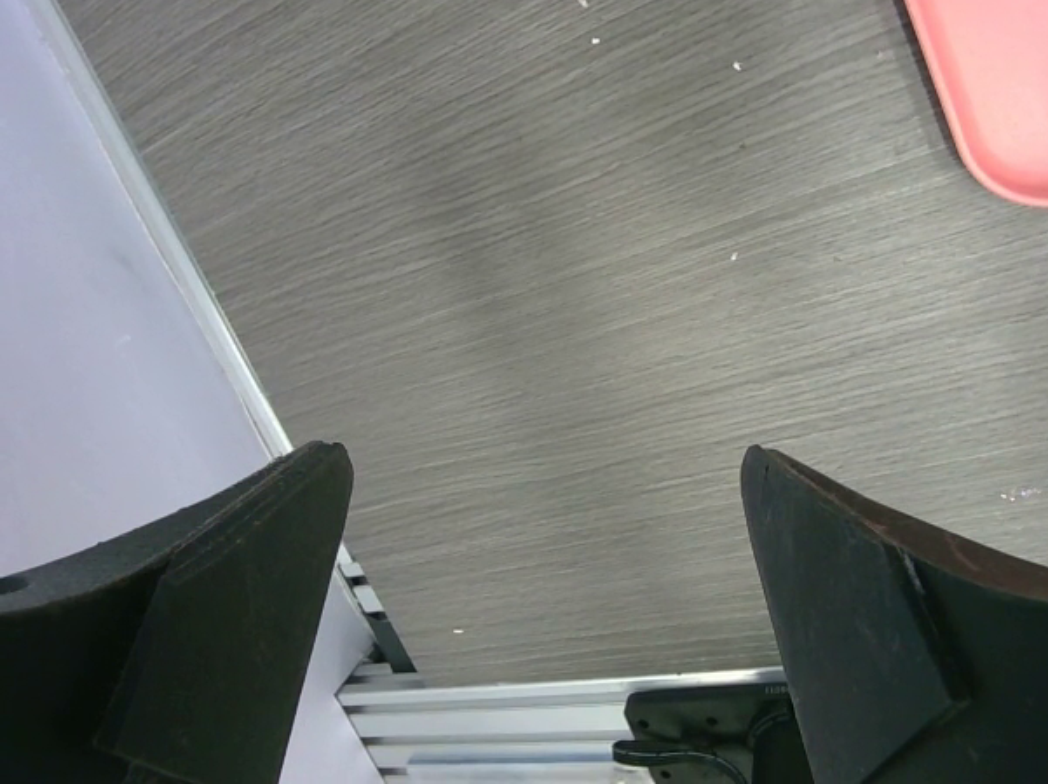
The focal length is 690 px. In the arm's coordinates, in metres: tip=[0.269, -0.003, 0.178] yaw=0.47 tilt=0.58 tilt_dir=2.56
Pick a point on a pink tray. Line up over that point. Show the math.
Pink tray: pixel (1013, 21)
Going straight down, the gripper lands at: (664, 278)
Offset right in the image ≈ 0.110 m
Offset up in the image ≈ 0.098 m
Image right, in the arm's axes = (cos(yaw), sin(yaw)) = (cos(0.47), sin(0.47)) = (0.892, 0.453)
Image up, in the arm's axes = (-sin(yaw), cos(yaw)) = (-0.453, 0.892)
Move = offset right × image right + offset up × image up = 0.110 × (0.892, 0.453) + 0.098 × (-0.453, 0.892) = (0.054, 0.137) m
Goal = tip + move = (0.269, -0.003) + (0.054, 0.137) = (0.323, 0.134) m
Distance to move = √(0.054² + 0.137²) = 0.147 m
Lined up already (within 0.02 m)? 0.147 ≥ 0.02, so no
